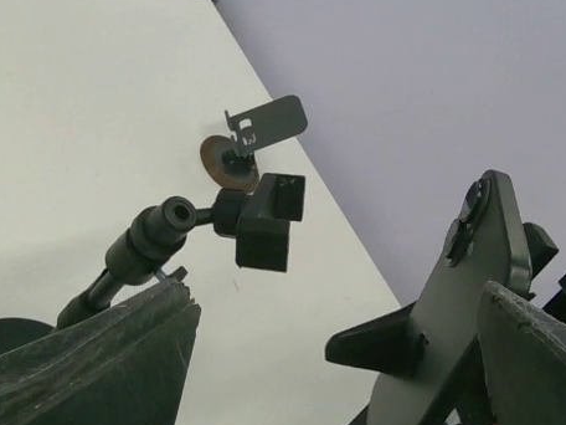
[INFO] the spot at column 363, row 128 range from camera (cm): 89
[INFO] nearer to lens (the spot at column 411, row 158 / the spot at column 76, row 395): spot at column 76, row 395
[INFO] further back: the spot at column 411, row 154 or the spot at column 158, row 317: spot at column 411, row 154
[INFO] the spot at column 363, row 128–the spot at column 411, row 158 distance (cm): 10
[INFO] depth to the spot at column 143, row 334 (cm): 12
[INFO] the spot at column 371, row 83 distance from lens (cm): 87
